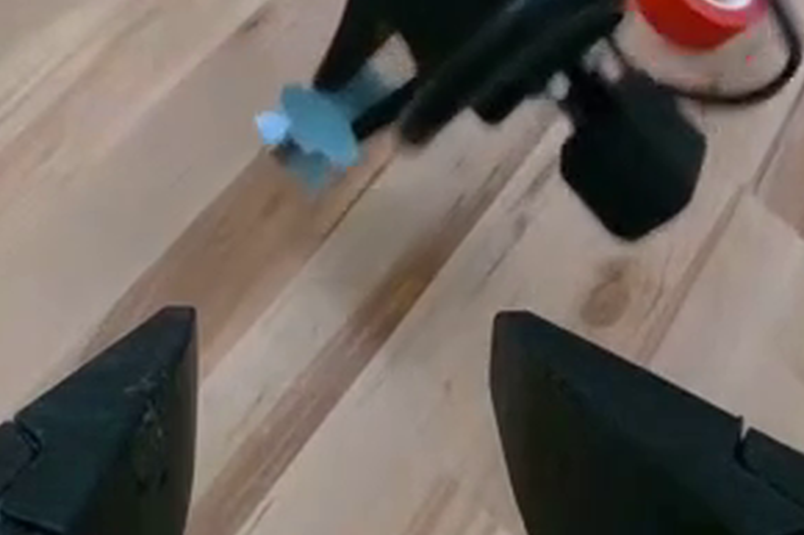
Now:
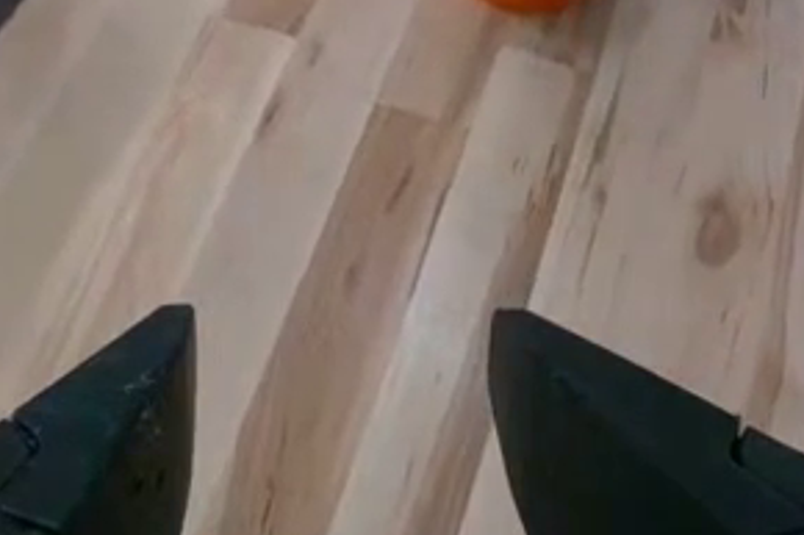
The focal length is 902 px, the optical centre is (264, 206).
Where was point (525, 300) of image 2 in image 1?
[419, 291]
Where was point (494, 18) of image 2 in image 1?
hidden
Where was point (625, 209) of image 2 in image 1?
[537, 245]
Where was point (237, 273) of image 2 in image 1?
[165, 157]
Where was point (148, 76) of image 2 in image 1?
out of view
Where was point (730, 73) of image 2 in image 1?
hidden
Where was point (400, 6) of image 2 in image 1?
out of view
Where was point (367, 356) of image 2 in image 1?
[258, 284]
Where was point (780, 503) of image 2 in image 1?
on the gripper
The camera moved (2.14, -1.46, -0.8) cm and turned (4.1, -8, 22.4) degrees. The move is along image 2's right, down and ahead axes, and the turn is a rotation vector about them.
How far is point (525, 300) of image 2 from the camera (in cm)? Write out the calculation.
Match in image 1: (419, 291)
Lens distortion: small
Corrected for the turn = (419, 291) rotated by (-4.1, 8, -22.4) degrees = (586, 266)
Shift in x = 586 − 525 = 61 px
Pixels from centre = 586 − 264 = 322 px
Depth = (focal length × move right − pixels from centre × move ahead) ÷ shift = (902 × 2.14 − 322 × (-0.8)) ÷ 61 = (1930.28 − (-257.6)) ÷ 61 = 2187.88 ÷ 61 = 35.9 cm
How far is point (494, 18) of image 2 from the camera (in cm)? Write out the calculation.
Match in image 1: hidden, so can't triangulate
Estimated depth ≈ 42.3 cm
